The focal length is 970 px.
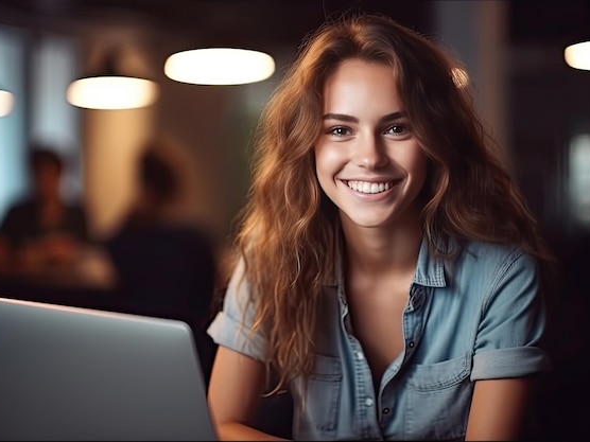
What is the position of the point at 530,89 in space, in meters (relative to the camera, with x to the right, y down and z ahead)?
(1.03, -0.57, 4.23)

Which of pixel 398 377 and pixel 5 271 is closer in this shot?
pixel 398 377

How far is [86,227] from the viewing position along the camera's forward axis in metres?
5.23

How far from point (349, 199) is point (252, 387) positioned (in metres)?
0.40

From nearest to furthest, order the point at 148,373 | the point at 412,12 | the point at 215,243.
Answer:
the point at 148,373 < the point at 412,12 < the point at 215,243

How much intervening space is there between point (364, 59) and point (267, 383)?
0.64 m

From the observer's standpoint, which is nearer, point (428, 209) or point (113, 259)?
point (428, 209)

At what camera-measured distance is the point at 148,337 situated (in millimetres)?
1144

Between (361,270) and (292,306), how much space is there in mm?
156

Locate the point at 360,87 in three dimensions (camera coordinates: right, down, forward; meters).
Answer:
(0.12, -0.24, 1.76)

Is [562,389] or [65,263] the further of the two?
[65,263]

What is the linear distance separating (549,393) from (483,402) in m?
1.81

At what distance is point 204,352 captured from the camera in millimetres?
3233

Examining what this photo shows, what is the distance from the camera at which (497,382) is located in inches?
64.1

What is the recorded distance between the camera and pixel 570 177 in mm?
4210

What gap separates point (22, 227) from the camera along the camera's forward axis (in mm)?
5303

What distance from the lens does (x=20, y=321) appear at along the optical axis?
4.12 feet

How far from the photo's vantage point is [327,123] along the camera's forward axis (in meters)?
1.78

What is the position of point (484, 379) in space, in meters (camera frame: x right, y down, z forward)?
(0.32, 0.27, 1.64)

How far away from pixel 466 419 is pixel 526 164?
260 cm

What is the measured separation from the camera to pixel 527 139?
13.9 feet

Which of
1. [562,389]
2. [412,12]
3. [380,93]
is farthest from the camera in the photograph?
[412,12]

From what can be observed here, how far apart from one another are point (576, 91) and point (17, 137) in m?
3.04
